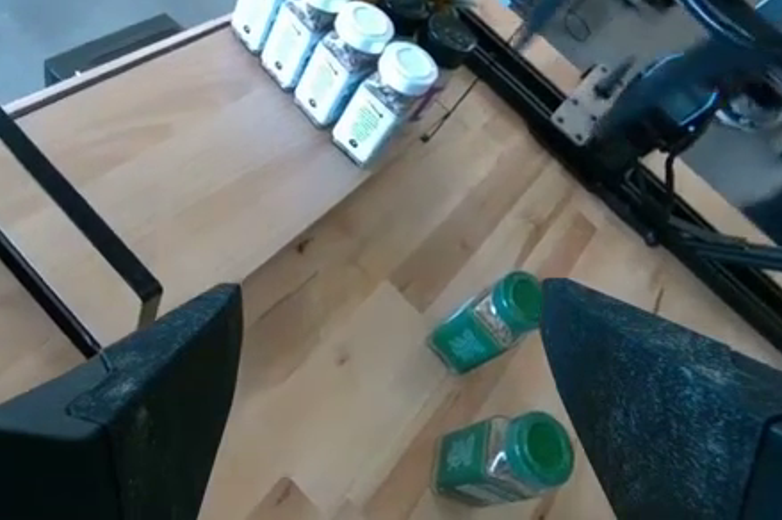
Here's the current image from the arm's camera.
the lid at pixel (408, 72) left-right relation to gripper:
Right
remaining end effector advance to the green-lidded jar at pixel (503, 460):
19.0 cm
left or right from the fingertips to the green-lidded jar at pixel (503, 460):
Right
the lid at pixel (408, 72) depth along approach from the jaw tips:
34.1 cm
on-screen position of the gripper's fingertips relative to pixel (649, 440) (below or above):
Above
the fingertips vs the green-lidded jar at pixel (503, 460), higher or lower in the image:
Higher
